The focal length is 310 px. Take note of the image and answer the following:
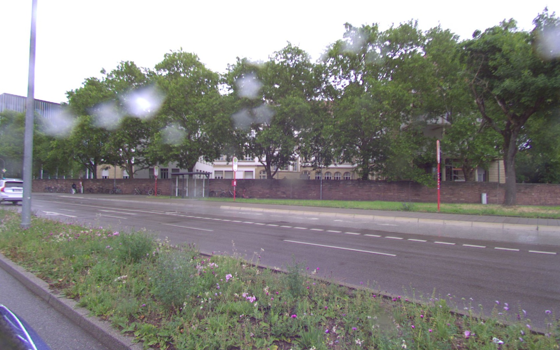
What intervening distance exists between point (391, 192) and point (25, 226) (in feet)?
107

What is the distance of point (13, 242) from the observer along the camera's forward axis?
6589 millimetres

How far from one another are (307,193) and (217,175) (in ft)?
124

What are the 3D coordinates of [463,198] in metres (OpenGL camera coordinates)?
(19.76, -2.43, -34.32)

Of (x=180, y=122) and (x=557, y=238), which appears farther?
(x=180, y=122)

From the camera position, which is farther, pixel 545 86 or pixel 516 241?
pixel 516 241

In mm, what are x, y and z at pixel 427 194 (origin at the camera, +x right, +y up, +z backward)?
(16069, -2091, -34572)

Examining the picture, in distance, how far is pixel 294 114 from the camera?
3076 centimetres

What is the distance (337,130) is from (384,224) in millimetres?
18009

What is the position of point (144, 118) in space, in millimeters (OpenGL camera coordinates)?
(-17624, 7174, -40604)

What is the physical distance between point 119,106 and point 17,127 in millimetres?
37243

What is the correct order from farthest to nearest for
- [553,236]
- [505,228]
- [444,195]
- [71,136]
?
1. [71,136]
2. [444,195]
3. [505,228]
4. [553,236]

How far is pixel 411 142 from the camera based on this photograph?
35.5 meters

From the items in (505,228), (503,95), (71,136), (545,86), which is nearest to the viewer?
(505,228)

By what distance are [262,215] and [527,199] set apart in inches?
1255

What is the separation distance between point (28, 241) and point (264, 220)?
32.3 ft

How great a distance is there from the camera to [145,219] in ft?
47.4

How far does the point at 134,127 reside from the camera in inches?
1531

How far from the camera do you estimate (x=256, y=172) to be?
69827mm

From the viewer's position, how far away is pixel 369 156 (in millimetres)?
34580

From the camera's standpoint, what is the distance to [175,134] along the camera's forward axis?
108ft

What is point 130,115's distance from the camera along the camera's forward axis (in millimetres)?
37713

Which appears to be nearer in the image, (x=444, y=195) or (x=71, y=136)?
(x=444, y=195)
